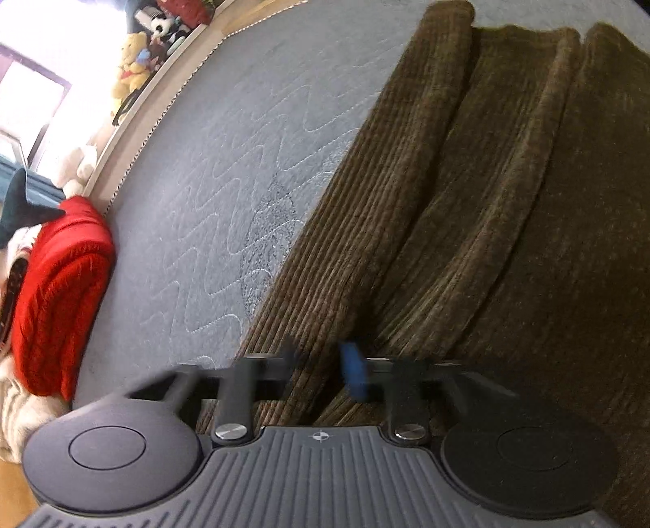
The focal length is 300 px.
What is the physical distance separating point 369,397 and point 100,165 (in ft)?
4.638

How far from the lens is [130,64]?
97.8 cm

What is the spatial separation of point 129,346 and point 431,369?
571 mm

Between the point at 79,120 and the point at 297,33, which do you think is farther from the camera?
the point at 79,120

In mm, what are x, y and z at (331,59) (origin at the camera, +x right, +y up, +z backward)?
(21, 315, -365)

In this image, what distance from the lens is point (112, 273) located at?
2.385 feet

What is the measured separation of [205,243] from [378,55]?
0.338 m

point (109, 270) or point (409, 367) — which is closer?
point (409, 367)

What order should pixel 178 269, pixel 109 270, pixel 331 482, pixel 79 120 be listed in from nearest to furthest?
pixel 331 482 < pixel 178 269 < pixel 109 270 < pixel 79 120

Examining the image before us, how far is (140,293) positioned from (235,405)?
0.555 metres

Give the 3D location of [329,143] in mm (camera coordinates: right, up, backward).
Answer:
(12, 140, -303)

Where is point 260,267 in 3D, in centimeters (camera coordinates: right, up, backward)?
(-5.8, 0.8, -30.9)

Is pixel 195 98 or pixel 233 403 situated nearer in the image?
pixel 233 403

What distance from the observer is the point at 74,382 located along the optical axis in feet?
2.496

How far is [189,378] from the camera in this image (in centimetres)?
8.1

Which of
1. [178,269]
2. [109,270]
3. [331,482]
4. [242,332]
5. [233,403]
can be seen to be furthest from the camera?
[109,270]

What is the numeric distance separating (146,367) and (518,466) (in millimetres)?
498

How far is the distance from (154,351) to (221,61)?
92.4 centimetres

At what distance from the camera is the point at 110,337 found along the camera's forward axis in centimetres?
59.1

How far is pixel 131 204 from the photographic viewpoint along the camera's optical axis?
0.823 meters

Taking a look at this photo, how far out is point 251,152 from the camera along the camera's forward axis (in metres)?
0.407

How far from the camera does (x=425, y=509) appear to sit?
37 mm

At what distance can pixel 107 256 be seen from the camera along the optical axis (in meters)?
0.723
